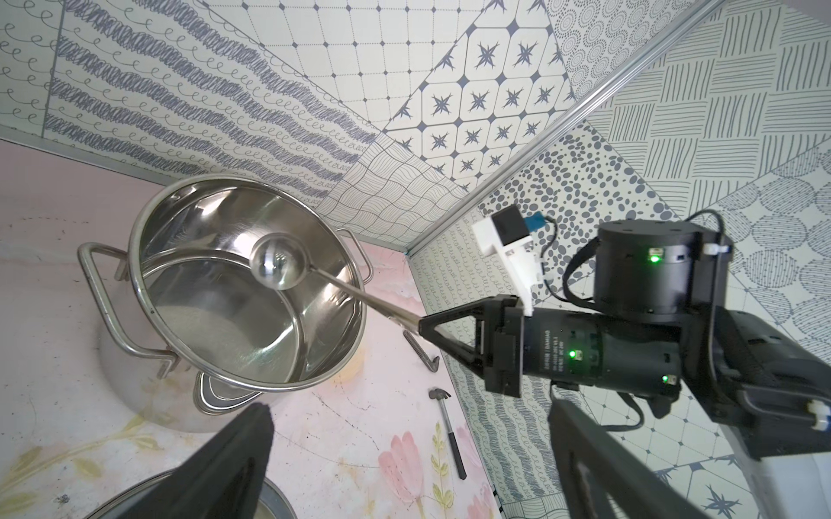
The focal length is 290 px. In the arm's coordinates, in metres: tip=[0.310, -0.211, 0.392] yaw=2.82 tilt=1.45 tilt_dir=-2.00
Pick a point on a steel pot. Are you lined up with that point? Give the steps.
Steel pot: at (235, 341)
Going straight down, the gripper lands: below the picture
Offset right in the picture ≈ -0.020 m
Offset up in the picture ≈ 0.230 m
Picture right, in the arm's axes = (cos(yaw), sin(yaw)) = (cos(2.82), sin(2.82)) = (-0.949, 0.316)
Picture up, in the arm's axes = (-sin(yaw), cos(yaw)) = (-0.316, -0.949)
Move = offset right · picture right + offset up · picture up = -0.020 · (-0.949, 0.316) + 0.230 · (-0.316, -0.949) = (-0.054, -0.225) m
Goal = tip + move = (0.310, -0.211) + (-0.054, -0.225) = (0.256, -0.436) m
Distance to move = √((-0.054)² + (-0.225)²) = 0.231 m
Lined up (within 0.02 m)? 0.231 ≥ 0.02, so no
